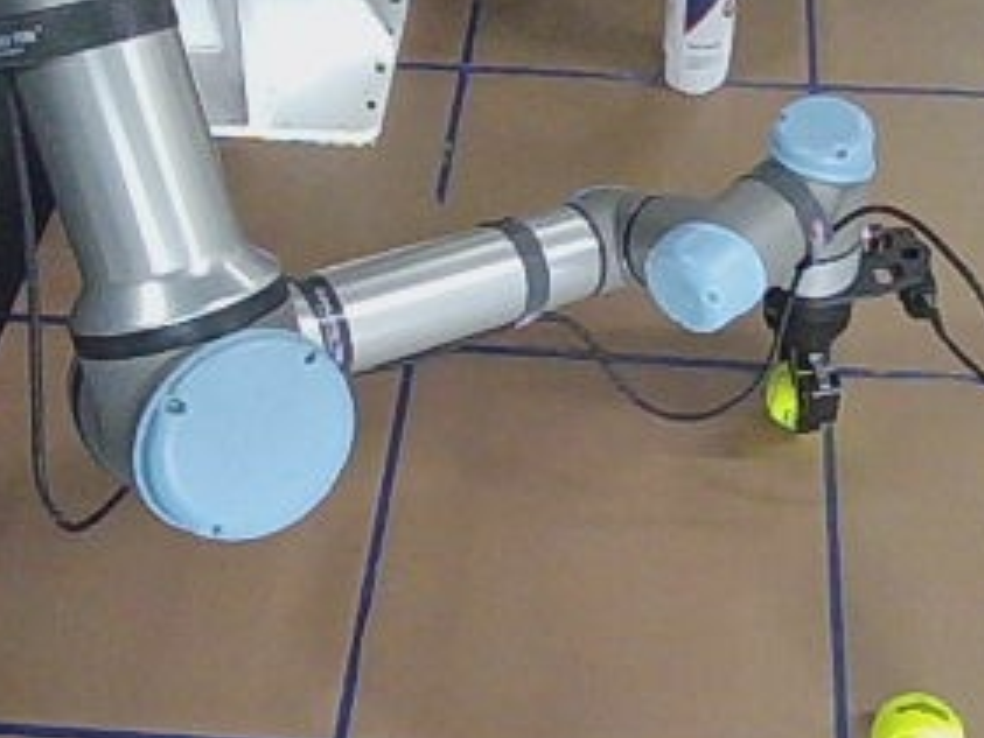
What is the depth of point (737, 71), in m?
1.465
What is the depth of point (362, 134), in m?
1.408
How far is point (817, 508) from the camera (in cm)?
114.9
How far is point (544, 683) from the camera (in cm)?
105.6
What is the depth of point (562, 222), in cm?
96.9
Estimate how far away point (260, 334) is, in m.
0.662
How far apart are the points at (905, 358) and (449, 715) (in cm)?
55.1
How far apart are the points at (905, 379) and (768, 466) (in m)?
0.167
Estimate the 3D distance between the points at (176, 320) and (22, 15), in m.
0.158
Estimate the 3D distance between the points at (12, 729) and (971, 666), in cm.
77.7
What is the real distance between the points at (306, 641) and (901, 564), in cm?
51.0
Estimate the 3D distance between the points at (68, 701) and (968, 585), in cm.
75.2
